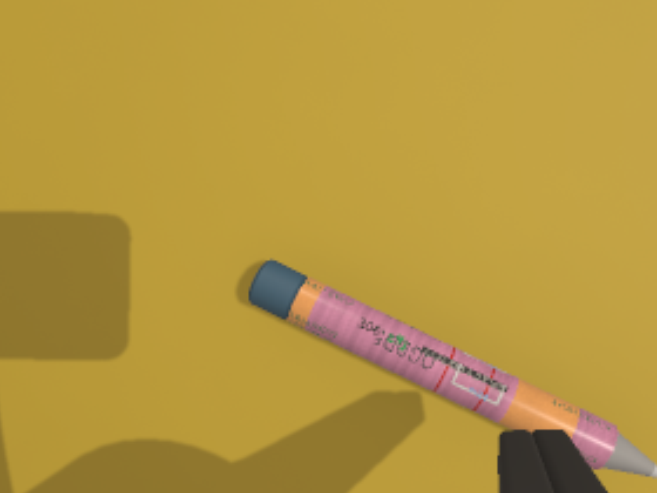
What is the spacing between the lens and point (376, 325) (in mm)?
159

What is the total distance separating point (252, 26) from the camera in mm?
175

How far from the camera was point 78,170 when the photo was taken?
0.605 feet

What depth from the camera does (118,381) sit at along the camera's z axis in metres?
0.184

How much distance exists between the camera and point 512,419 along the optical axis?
0.153 metres

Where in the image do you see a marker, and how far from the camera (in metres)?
(439,367), 0.156 metres
